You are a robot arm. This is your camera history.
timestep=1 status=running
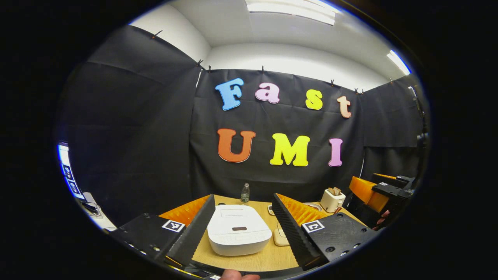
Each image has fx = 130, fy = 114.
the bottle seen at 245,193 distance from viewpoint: 77.2 centimetres
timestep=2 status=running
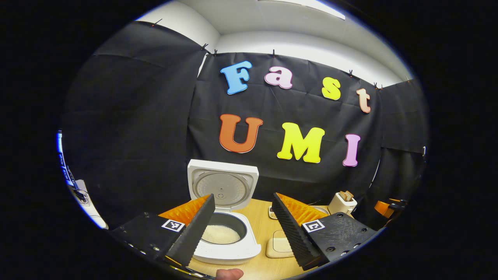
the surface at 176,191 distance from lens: 78.2 centimetres
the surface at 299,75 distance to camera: 81.6 centimetres
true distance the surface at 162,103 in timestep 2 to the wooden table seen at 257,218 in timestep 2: 98.4 centimetres
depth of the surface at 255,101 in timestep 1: 104.2 centimetres
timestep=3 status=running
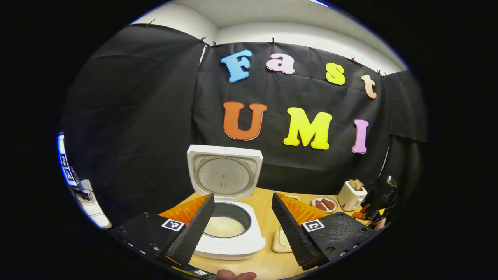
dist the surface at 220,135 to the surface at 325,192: 96.8 centimetres
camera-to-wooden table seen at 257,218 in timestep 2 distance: 54.8 centimetres
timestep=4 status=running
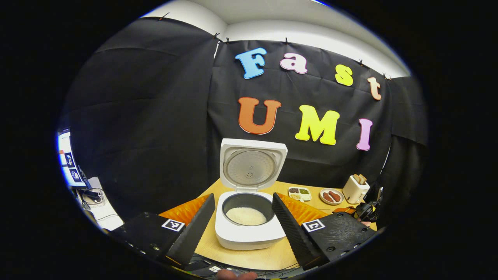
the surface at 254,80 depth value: 86.6 centimetres
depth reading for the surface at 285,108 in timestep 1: 101.2 centimetres
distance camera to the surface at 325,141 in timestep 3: 74.6 centimetres
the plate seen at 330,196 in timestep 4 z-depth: 59.6 centimetres
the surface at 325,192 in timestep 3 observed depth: 76.9 centimetres
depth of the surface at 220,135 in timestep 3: 89.5 centimetres
